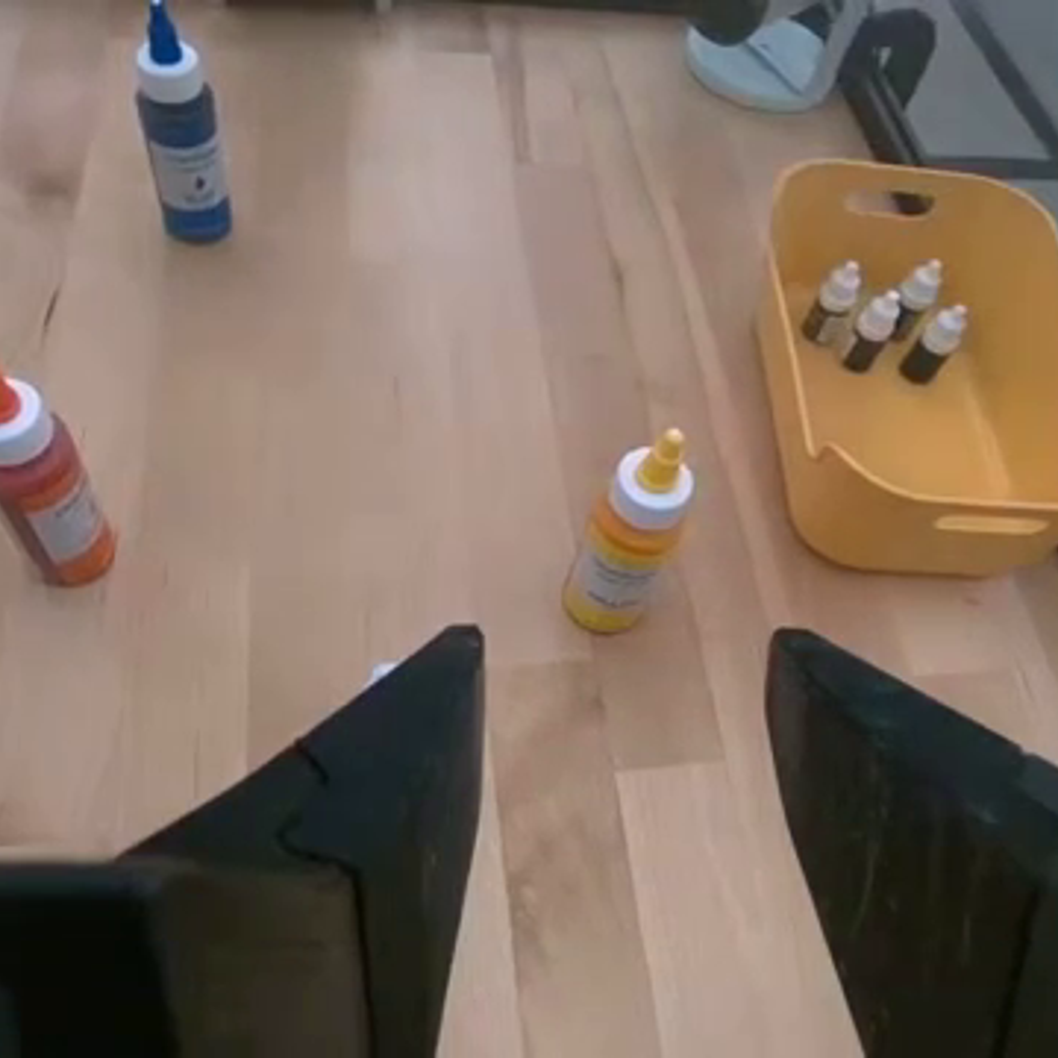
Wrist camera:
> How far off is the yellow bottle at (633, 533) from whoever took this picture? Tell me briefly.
The yellow bottle at (633, 533) sits about 34.3 centimetres away.
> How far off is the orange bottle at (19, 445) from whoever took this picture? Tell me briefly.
The orange bottle at (19, 445) sits about 31.4 centimetres away.
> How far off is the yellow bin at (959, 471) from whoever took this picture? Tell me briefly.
The yellow bin at (959, 471) sits about 47.8 centimetres away.
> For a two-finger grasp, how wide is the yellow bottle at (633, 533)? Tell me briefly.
That'd be about 3.1 centimetres.
